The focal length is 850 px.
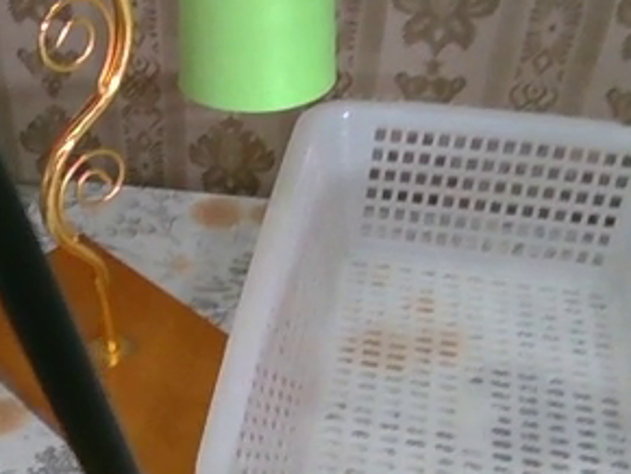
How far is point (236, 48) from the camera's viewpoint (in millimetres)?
422

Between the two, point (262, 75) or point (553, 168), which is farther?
point (553, 168)

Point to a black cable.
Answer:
(22,264)

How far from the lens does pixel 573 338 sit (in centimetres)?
56.9

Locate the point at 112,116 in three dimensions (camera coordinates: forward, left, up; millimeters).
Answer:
(664, 161, 95)

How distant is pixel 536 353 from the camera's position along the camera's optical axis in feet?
1.822

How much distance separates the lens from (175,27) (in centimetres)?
61.5

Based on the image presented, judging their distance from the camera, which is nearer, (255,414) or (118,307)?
(255,414)

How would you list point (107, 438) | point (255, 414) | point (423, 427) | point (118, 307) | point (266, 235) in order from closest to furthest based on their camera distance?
point (107, 438)
point (255, 414)
point (266, 235)
point (423, 427)
point (118, 307)

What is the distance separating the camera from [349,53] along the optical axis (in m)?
0.620

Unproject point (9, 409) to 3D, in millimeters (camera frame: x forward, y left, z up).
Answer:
(489, 185, -104)

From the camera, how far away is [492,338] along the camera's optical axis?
0.563 meters

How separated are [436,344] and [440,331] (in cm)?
1.3

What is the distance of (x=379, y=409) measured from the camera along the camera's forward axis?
1.668 ft

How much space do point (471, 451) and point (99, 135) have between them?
1.246 ft

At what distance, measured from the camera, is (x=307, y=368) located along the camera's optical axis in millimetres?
511

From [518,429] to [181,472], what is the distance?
198 mm

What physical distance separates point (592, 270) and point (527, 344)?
8.5 cm
